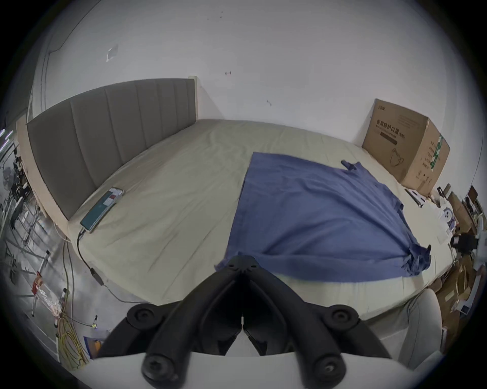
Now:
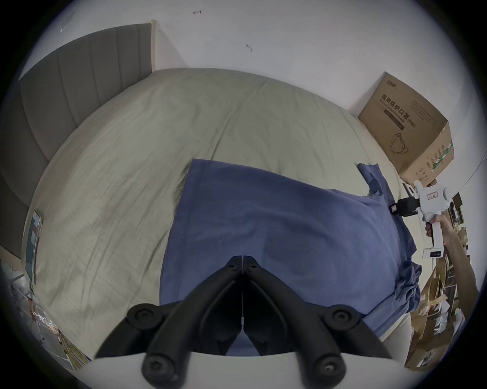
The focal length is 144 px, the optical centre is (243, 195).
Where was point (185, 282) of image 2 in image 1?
[246, 214]
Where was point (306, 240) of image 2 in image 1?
[309, 204]
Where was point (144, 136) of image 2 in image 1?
[214, 159]
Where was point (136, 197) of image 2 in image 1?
[218, 183]
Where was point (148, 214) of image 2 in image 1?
[226, 189]
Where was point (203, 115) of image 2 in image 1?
[247, 151]
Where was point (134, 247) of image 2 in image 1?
[218, 200]
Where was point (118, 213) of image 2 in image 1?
[206, 188]
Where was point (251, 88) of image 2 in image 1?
[274, 135]
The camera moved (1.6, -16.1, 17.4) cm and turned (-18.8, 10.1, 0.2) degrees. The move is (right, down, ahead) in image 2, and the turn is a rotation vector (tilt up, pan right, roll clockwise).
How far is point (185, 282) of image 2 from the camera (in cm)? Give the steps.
Match in image 1: (246, 214)
Lens distortion: too large to triangulate
Depth by eye ~ 13.6 cm
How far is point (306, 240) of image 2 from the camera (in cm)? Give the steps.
Match in image 1: (309, 204)
Lens distortion: too large to triangulate
Depth by eye ~ 18.7 cm
